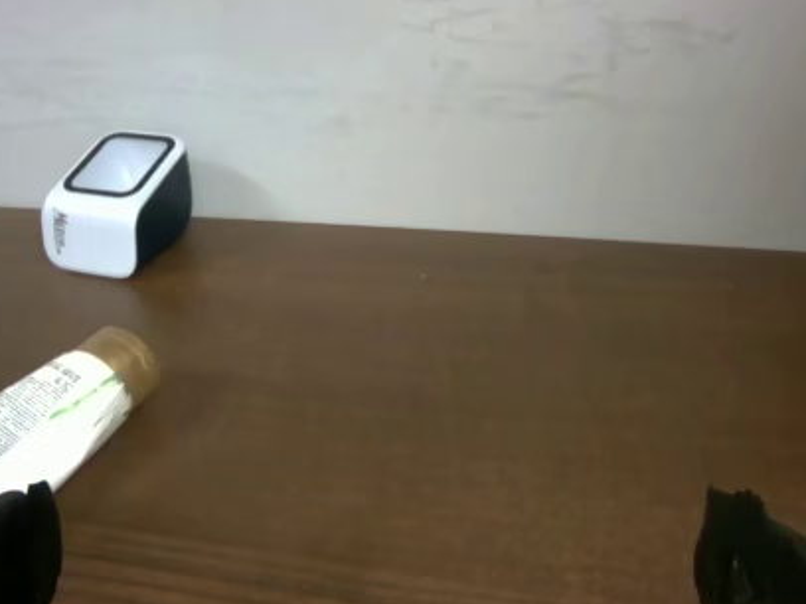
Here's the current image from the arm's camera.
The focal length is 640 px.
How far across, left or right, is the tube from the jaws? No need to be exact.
16 cm to the left

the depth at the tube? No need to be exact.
31 cm

